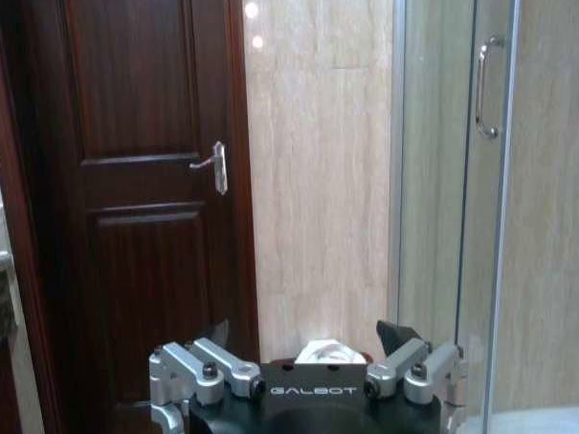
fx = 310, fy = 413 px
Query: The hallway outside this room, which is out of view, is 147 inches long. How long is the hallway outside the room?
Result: 147 inches
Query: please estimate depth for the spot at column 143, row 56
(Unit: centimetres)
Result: 111.3 cm.
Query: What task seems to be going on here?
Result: The robot seems to be moving around or looking about a bathroom, though no clear task is visible.
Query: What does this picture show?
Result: A robot's gripper is in a bathroom-like room with a dark wooden door, a beige stone-look wall and a glass shower enclosure.
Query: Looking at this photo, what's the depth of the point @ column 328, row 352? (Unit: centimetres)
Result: 110.0 cm.
